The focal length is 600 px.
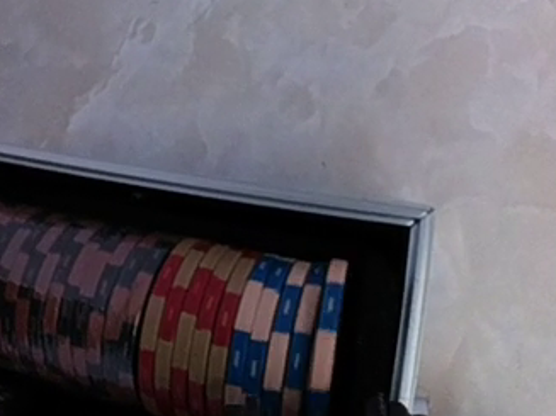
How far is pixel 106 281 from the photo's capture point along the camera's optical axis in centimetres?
11.3

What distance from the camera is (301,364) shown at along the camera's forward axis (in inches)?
4.07

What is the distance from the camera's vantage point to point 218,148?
0.519ft

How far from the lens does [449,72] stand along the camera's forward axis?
0.151 metres

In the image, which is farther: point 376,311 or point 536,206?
point 536,206

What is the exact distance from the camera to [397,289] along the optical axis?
0.114 metres

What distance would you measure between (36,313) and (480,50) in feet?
0.413

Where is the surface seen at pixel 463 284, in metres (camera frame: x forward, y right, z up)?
(0.143, 0.045, -0.019)

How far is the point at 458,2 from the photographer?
153mm

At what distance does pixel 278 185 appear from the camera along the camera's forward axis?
0.154m

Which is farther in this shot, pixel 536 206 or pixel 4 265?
pixel 536 206

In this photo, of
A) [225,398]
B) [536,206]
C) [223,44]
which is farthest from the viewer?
[223,44]

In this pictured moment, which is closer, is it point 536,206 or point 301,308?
point 301,308

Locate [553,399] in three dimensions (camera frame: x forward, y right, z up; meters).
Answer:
(0.135, 0.067, -0.050)

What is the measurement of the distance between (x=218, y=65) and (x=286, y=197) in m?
0.059

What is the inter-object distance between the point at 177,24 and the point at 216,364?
10.3cm

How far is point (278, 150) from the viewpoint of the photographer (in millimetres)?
156

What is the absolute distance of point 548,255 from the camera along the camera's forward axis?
140mm

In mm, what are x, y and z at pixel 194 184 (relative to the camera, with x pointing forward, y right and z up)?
(123, -17, 5)

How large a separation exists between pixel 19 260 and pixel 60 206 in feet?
0.064

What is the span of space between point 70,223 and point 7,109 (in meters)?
0.069

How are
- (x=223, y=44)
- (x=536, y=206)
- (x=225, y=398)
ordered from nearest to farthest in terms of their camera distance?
1. (x=225, y=398)
2. (x=536, y=206)
3. (x=223, y=44)
